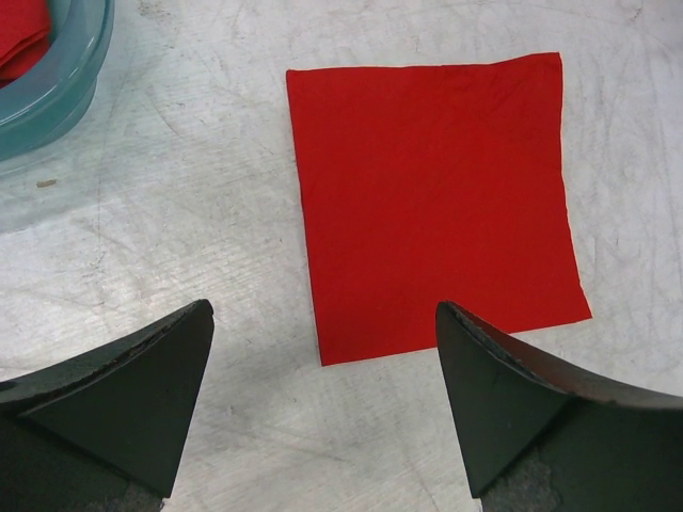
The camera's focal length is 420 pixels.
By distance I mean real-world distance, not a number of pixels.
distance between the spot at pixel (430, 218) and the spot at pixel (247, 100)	14.7 centimetres.
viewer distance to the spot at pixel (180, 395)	11.8 centimetres.
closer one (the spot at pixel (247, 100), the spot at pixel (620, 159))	The spot at pixel (247, 100).
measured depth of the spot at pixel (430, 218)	29.3 centimetres.
